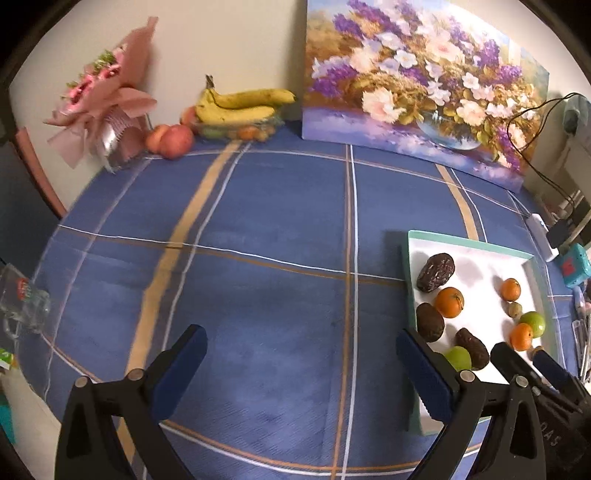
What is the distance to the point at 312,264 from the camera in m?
0.263

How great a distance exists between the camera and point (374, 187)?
0.337 metres

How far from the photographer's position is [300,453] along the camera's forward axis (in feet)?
0.498

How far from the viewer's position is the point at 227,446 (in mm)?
152

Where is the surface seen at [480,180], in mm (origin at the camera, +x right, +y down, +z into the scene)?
(433, -189, 388)

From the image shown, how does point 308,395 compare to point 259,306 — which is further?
point 259,306

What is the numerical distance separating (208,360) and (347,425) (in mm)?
151

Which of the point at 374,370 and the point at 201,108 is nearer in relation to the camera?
the point at 374,370

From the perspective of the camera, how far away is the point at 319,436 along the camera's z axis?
0.162 metres

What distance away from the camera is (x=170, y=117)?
439 mm

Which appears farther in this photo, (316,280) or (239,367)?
(316,280)

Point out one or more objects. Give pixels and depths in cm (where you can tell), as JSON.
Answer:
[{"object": "glass", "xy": [22, 307]}, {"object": "flower painting", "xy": [417, 85], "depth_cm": 29.2}, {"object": "pink bouquet", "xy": [103, 111]}]

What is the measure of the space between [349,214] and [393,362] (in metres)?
0.197

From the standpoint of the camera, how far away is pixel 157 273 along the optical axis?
0.250m

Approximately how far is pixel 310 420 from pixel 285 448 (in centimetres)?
3.7

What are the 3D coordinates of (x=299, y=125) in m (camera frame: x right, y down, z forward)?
(0.001, -0.310, 0.458)

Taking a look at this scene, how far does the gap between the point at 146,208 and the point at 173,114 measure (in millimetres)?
324

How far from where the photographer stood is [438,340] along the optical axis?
8.21 inches
